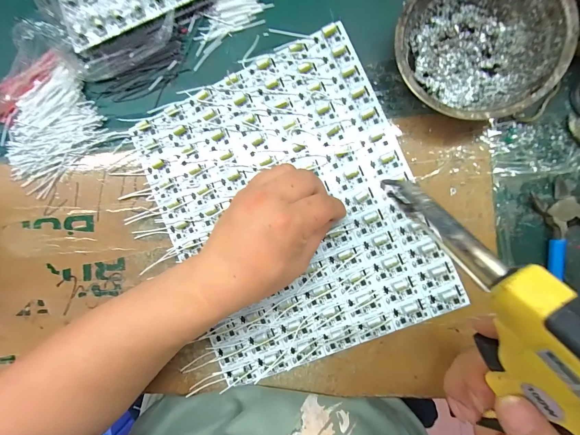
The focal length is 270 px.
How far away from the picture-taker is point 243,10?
27.6 cm

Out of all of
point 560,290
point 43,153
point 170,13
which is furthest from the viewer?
point 43,153

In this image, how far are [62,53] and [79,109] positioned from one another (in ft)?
0.188

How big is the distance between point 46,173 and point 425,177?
0.403 m

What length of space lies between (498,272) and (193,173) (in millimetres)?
263

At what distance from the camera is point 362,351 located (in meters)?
0.258

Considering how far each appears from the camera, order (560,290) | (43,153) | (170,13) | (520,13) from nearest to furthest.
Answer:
(560,290) < (520,13) < (170,13) < (43,153)

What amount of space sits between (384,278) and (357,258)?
3.1 cm

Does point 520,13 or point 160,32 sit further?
point 160,32

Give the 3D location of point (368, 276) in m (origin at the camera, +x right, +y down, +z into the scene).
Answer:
(0.074, 0.056, 0.256)

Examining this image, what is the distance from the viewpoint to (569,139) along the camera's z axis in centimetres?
23.6

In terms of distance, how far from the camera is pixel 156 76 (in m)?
0.288

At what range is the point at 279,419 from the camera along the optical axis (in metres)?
0.233

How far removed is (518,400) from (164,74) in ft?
1.285

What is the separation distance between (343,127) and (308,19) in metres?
0.117

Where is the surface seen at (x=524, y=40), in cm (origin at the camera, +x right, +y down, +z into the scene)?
(20.1, -15.1, 23.1)

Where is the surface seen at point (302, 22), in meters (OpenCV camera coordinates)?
(0.012, -0.197, 0.272)

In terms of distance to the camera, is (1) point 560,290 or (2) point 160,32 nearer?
(1) point 560,290

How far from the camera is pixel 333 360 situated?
262mm

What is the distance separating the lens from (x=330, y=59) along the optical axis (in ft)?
0.863

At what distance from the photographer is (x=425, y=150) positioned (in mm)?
251

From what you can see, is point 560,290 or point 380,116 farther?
point 380,116

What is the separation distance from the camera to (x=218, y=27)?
281 millimetres
